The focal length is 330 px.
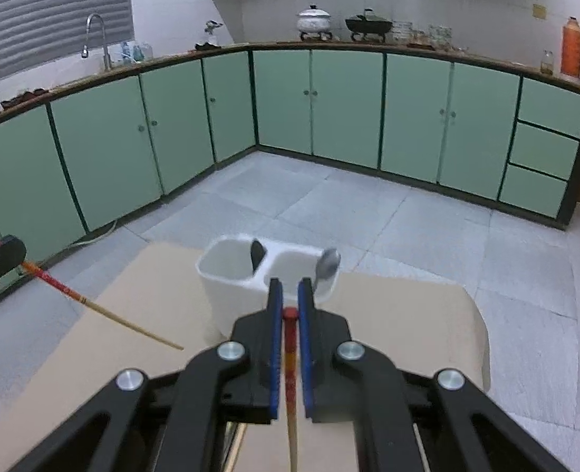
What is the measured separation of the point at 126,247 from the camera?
1445 mm

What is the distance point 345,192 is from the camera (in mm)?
1781

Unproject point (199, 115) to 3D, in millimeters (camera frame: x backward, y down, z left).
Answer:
(-1784, -712, 546)

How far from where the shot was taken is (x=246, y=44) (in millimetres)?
2027

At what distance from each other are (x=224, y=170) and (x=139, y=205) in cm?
66.9

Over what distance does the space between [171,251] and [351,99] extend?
1.535 m

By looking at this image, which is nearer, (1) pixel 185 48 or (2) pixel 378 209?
(2) pixel 378 209

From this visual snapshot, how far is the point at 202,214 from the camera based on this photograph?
167.0 centimetres

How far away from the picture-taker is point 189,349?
0.401 m

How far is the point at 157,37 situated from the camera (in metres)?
1.838

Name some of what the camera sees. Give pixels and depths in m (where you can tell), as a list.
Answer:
- table (419,312): 0.436 m
- white two-compartment holder (235,281)

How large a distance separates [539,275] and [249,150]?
2.045 m

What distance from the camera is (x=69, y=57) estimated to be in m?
1.398

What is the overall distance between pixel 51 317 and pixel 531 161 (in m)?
2.362

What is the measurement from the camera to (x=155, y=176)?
1.658 m

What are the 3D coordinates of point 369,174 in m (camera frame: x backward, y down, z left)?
(-1.953, -0.379, -0.496)

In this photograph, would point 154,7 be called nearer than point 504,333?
No
